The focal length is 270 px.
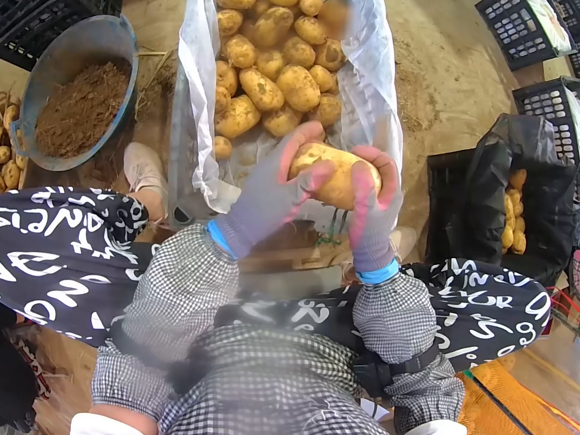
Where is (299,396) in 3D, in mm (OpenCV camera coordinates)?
(13, 208, 258)

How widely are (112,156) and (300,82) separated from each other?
52.2 centimetres

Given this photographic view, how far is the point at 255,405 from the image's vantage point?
0.745 ft

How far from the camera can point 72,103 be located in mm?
474

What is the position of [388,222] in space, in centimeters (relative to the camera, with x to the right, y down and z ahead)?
(11.8, 0.6, 30.5)

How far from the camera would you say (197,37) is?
1.073 feet

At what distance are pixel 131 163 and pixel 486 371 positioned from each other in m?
1.012

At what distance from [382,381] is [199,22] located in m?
0.603

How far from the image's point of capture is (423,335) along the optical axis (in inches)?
11.34

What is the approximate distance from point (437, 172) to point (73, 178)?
1058mm

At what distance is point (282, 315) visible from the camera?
14.33 inches

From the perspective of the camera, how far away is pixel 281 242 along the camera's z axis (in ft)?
2.106

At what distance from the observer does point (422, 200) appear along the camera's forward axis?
0.706 metres

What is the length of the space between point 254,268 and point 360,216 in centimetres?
42.8

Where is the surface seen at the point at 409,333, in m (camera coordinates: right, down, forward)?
(0.148, 0.143, 0.281)

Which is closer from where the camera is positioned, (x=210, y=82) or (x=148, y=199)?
(x=210, y=82)

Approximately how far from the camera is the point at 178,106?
0.333 meters

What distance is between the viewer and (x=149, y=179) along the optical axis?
1.732 ft

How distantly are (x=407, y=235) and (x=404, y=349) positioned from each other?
1.423ft
